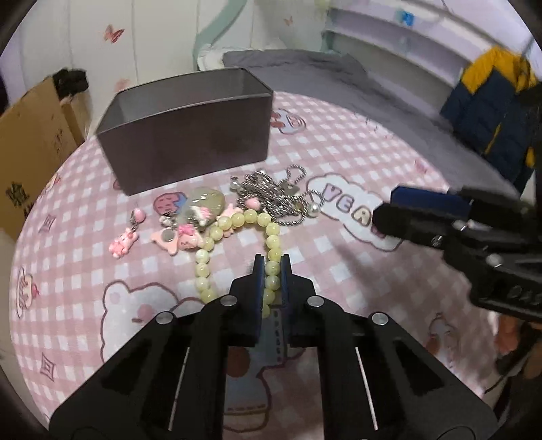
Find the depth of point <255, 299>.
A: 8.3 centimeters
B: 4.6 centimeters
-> A: 8.3 centimeters
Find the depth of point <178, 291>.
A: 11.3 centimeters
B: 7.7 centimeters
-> A: 11.3 centimeters
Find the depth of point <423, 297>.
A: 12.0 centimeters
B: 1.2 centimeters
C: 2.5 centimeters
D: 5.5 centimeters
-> A: 12.0 centimeters
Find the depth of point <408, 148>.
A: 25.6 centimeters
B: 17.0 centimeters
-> A: 25.6 centimeters
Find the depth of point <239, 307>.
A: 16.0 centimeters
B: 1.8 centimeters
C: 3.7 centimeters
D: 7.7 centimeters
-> D: 7.7 centimeters
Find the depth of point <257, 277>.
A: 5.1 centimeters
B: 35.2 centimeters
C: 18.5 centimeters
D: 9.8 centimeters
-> D: 9.8 centimeters
